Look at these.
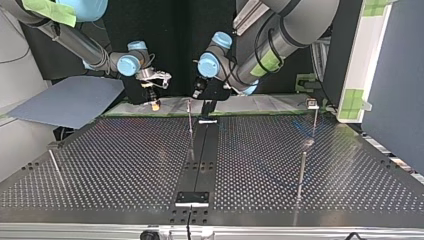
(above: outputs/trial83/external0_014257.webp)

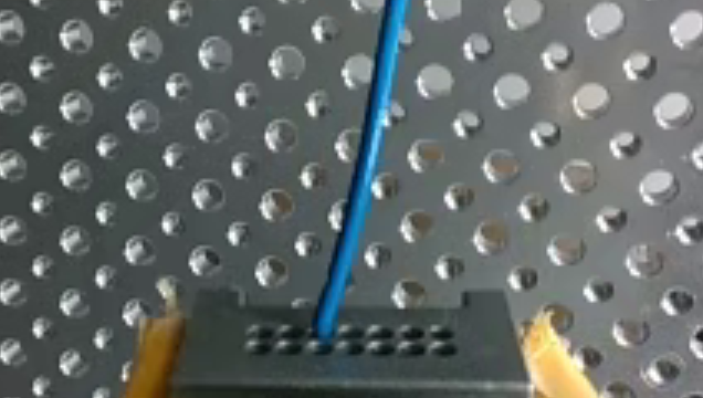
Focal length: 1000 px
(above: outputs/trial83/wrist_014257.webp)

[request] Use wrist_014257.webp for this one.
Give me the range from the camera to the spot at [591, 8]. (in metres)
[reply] 0.249 metres
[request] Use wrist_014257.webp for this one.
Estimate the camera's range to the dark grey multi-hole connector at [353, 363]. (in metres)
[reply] 0.113 metres
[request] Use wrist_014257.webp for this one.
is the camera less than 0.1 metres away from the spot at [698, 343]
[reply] Nope
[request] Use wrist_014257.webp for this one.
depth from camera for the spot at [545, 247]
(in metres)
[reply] 0.268 metres
